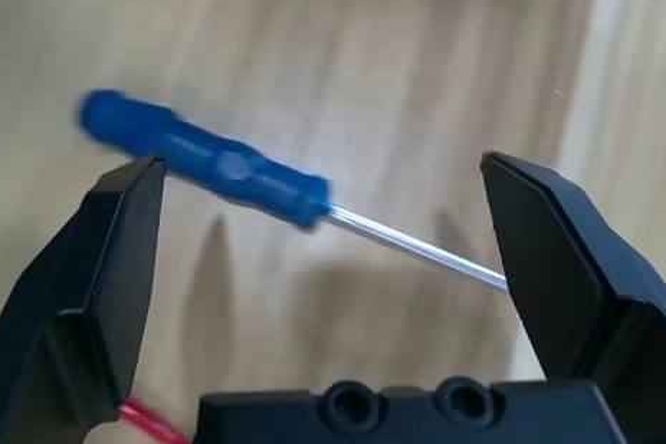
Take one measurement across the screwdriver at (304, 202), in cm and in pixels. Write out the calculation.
True size ≈ 14.8 cm
Edges: (82, 102), (500, 290)
Size in pixels = √((500 - 82)² + (290 - 102)²) = 458 px
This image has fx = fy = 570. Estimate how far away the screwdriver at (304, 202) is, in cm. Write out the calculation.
Depth = focal length × true size / size in pixels = 570 × 14.8 / 458 = 18.4 cm
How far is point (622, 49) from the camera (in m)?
0.198
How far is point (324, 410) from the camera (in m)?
0.061
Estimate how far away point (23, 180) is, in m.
0.199
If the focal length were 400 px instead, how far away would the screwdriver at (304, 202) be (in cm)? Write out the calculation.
Depth = focal length × true size / size in pixels = 400 × 14.8 / 458 = 12.9 cm
